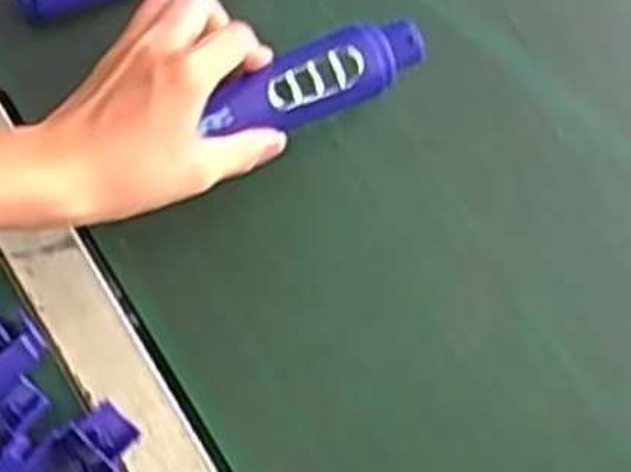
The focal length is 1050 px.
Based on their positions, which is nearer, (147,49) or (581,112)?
(147,49)

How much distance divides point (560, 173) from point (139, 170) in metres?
0.24

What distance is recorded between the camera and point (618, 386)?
1.907 feet

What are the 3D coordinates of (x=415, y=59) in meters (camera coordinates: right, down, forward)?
(0.052, -0.094, 0.566)

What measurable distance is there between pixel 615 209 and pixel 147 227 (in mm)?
251

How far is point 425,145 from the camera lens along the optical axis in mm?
586

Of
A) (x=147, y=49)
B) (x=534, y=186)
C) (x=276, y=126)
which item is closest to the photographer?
(x=147, y=49)

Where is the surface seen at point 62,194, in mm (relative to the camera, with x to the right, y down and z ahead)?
(-107, -18, 436)

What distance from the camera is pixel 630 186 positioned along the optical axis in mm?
600

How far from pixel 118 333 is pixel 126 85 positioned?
0.480 feet

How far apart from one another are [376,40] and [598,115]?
14.0cm

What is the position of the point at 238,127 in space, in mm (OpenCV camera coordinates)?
(-39, -54, 521)

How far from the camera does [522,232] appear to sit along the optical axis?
586 mm

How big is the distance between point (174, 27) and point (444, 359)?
22.8cm

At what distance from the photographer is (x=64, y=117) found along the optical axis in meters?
0.46

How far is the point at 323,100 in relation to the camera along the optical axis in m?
0.54

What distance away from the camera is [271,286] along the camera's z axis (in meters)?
0.57

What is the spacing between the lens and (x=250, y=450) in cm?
55.8

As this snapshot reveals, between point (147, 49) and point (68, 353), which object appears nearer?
point (147, 49)

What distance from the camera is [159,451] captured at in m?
0.54

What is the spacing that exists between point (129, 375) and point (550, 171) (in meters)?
0.25

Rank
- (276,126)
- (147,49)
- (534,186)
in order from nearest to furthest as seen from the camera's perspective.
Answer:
(147,49)
(276,126)
(534,186)
